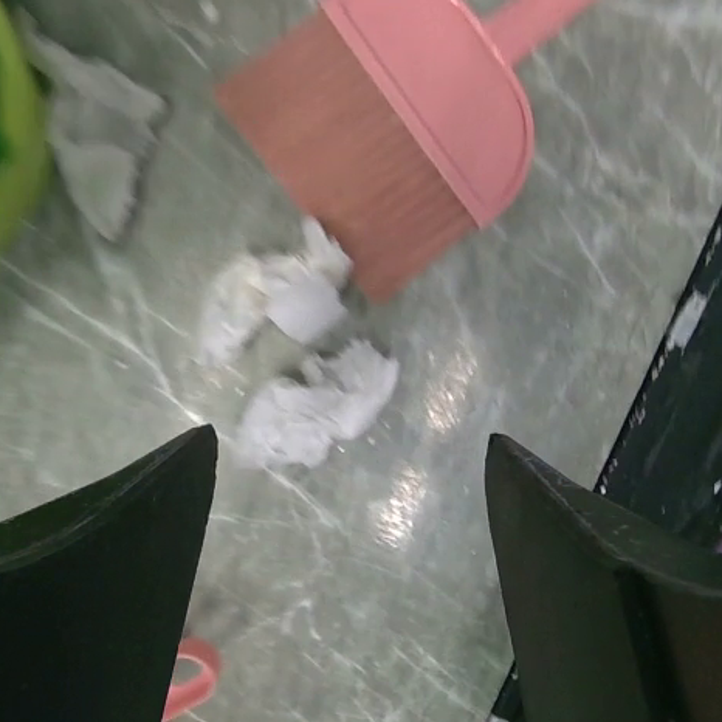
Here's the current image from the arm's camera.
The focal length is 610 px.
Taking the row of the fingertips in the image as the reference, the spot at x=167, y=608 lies below it.
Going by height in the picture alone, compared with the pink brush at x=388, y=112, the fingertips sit lower.
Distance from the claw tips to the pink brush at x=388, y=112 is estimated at 19 centimeters.
